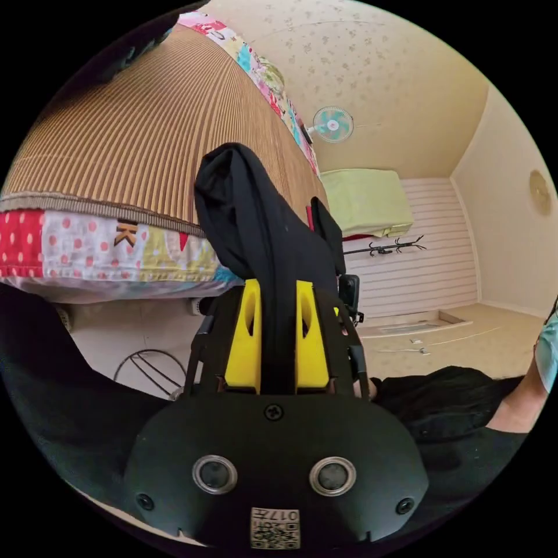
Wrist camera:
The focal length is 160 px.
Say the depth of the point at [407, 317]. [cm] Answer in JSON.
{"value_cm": 198.4}
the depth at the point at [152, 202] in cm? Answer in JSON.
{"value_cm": 13.4}
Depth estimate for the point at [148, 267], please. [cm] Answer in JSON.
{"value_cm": 15.3}
